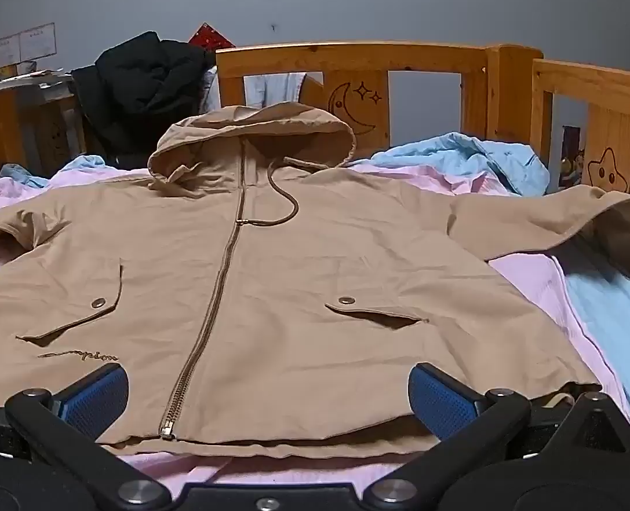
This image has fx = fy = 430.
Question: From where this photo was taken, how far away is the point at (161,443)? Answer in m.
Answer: Approximately 0.228 m.

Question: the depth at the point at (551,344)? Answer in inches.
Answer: I'd say 11.2 in.

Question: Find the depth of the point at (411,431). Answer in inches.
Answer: Maybe 9.5 in.

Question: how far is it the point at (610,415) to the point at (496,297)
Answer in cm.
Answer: approx 28.5 cm

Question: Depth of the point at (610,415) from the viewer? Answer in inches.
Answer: I'd estimate 2.9 in.

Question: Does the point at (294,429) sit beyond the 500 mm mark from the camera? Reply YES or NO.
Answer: NO.

